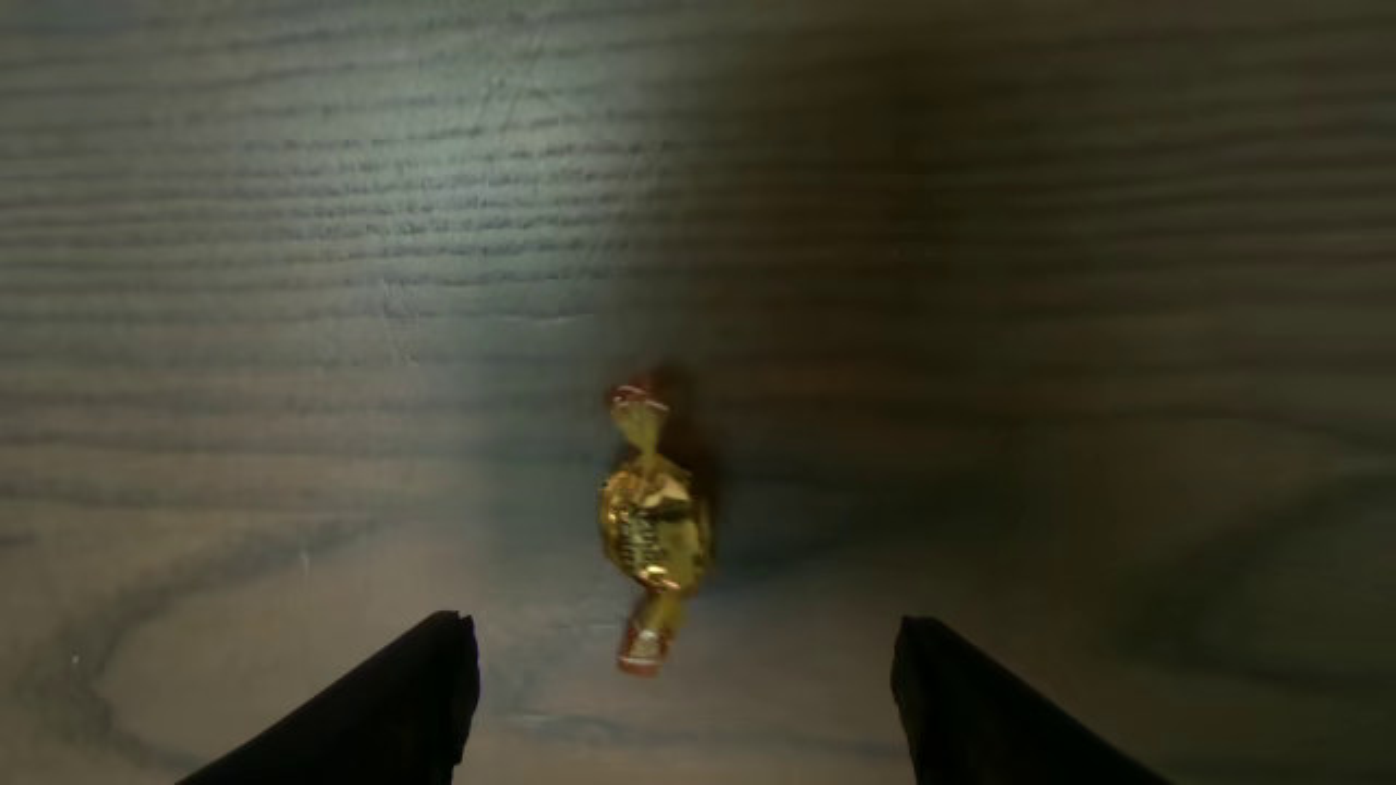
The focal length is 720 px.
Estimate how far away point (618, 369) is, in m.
0.138
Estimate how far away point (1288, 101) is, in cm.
11.8
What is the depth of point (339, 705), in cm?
6.7
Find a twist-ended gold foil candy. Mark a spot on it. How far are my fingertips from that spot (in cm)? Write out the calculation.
Where the fingertips would meet: at (701, 612), depth ≈ 9.8 cm
Twist-ended gold foil candy: at (657, 526), depth ≈ 13.4 cm
Forward = object depth − fingertip depth = 13.4 − 9.8 = 3.6 cm
Right of the fingertips ≈ -0.8 cm
Down from the fingertips ≈ -0.5 cm
Distance = √(forward² + right² + down²) = √(3.6² + (-0.8)² + (-0.5)²) = 3.7 cm
